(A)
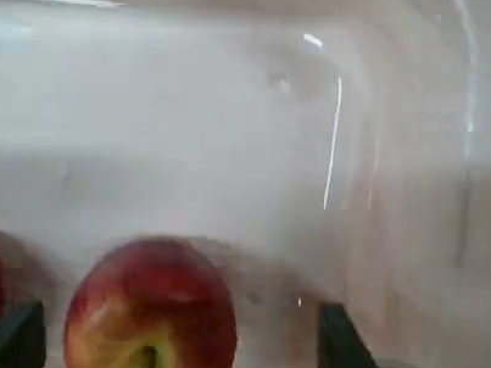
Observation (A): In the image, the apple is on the left.
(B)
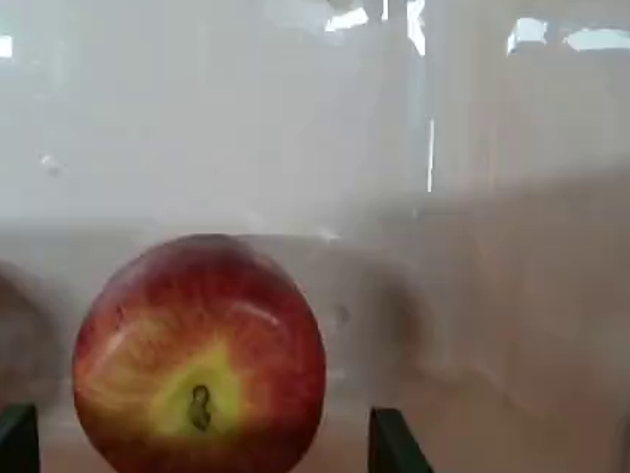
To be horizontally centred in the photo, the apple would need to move right.
